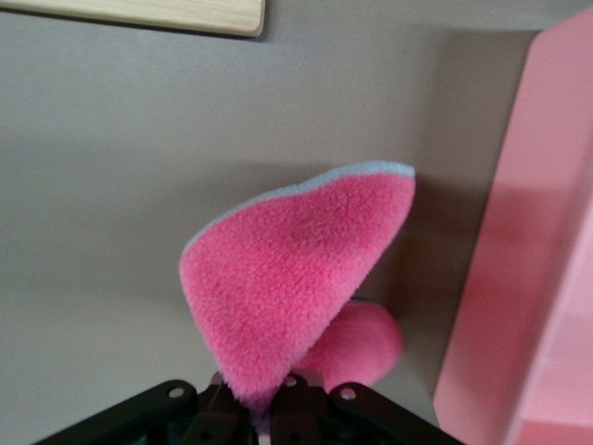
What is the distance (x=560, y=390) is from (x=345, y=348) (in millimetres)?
215

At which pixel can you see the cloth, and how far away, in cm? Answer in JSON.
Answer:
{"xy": [297, 269], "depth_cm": 13.6}

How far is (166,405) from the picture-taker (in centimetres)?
10.3

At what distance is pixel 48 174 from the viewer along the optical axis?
0.810ft

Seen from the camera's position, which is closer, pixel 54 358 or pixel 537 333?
pixel 537 333

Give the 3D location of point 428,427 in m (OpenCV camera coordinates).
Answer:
(0.035, 0.054, 0.095)

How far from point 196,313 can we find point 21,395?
286 mm

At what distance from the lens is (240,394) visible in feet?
0.361

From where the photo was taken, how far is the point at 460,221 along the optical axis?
255 millimetres

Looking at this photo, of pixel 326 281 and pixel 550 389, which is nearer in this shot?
pixel 326 281

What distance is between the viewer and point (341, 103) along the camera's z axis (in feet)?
0.767

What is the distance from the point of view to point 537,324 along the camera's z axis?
0.594 feet

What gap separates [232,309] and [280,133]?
0.146m

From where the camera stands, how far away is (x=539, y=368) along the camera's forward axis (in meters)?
0.182

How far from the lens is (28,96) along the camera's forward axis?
0.232m

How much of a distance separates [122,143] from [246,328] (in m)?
0.180

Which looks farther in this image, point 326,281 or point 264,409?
point 326,281

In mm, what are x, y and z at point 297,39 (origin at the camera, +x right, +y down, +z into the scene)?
(-1, -115, 223)
